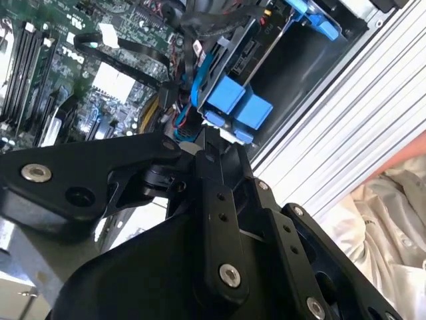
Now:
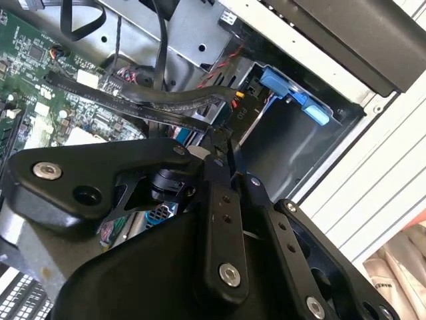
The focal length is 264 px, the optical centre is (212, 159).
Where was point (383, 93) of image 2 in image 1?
[384, 9]
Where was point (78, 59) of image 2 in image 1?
out of view
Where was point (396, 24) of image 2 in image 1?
out of view
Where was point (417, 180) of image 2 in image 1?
[408, 115]
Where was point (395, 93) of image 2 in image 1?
[394, 9]
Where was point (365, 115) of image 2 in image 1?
[368, 29]
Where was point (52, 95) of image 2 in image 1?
[83, 25]
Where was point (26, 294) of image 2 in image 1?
hidden
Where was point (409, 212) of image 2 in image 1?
[397, 145]
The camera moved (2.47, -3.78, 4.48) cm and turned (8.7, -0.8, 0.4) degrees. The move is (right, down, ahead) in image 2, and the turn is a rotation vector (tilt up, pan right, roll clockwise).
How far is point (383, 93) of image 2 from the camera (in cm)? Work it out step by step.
Same point in image 1: (384, 9)
Lens distortion: small
With the camera's turn undone = (384, 9) rotated by (-8.7, 0.8, -0.4) degrees = (376, 56)
Parallax in y = 56 - 93 = -37 px
Pixels from centre = 56 - 159 = -103 px
Depth = (focal length * move down - pixels from centre * move ahead) / parallax = (264 * (-3.78) - (-103) * 4.48) / (-37) = (-997.92 - (-461.44)) / (-37) = -536.48 / (-37) = 14.5 cm
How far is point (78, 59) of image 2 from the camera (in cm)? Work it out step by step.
Same point in image 1: out of view, so can't triangulate
Depth ≈ 26.5 cm
